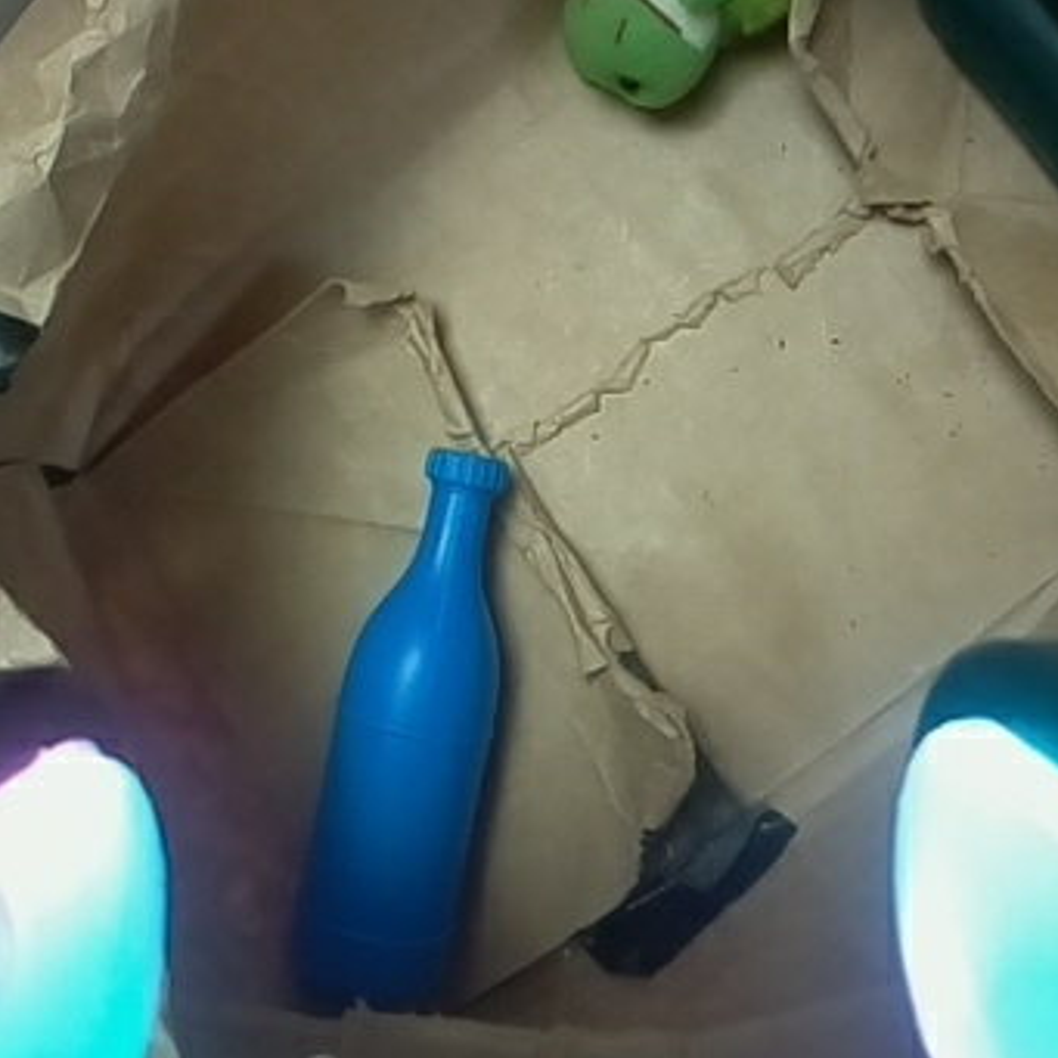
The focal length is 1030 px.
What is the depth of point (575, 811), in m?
0.216
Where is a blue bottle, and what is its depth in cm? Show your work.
Position in the image: (411, 755)
Endpoints: (336, 720), (494, 751)
Size in the image = sqrt((494 - 336)**2 + (751 - 720)**2) = 161 px
Actual size ~ 3.3 cm
Depth = focal length * actual size / size in the image = 1030 * 3.3 / 161 = 21.1 cm
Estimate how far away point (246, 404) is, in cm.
24.2
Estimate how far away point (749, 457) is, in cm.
22.5
